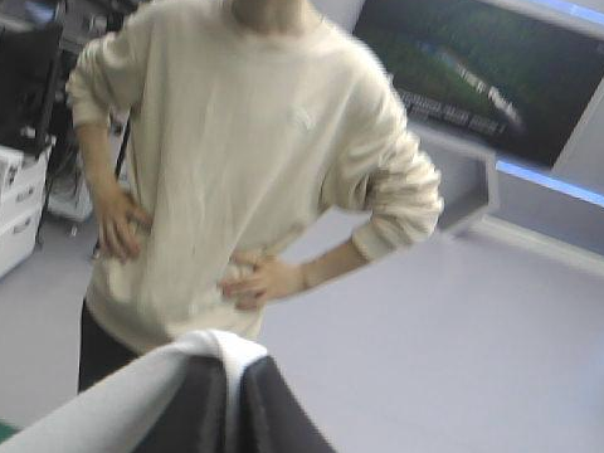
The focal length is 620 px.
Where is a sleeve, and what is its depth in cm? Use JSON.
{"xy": [381, 175], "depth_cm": 99.7}
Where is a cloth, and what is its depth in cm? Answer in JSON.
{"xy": [261, 132], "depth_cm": 96.1}
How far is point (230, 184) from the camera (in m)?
0.991
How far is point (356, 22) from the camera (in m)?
4.902
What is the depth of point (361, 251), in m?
1.045
